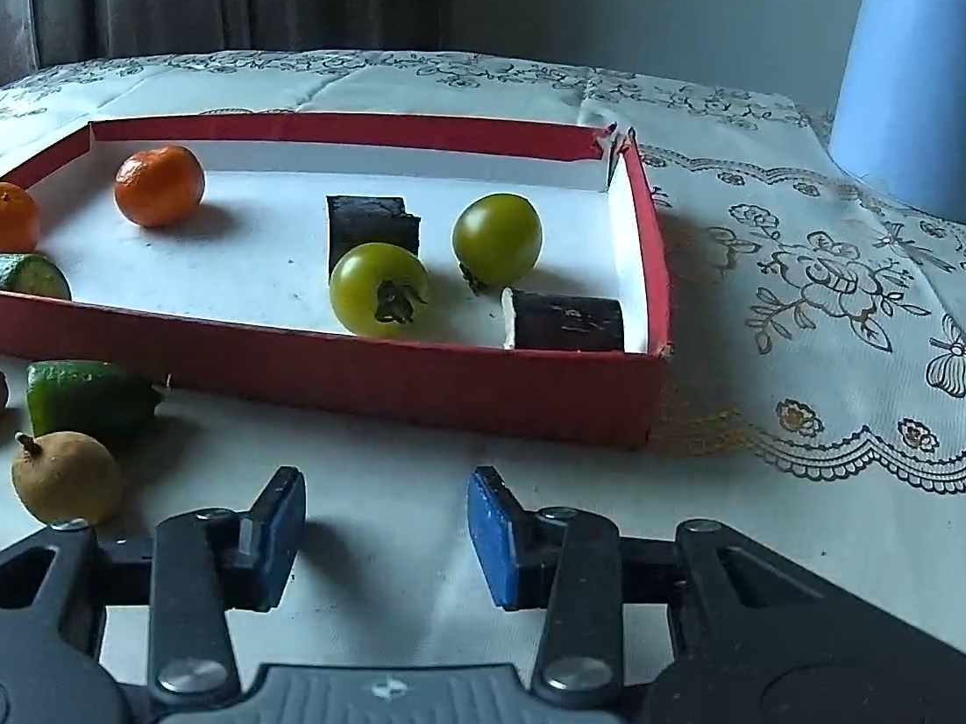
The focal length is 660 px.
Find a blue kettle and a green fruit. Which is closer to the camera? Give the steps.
Blue kettle: at (926, 131), depth ≈ 32.2 cm
Green fruit: at (497, 238), depth ≈ 24.2 cm
Depths: 24.2 < 32.2
Closer: green fruit
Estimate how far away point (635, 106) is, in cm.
48.1
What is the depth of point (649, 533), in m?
0.160
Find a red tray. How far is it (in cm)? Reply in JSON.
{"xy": [570, 397], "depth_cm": 17.6}
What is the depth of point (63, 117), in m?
0.517
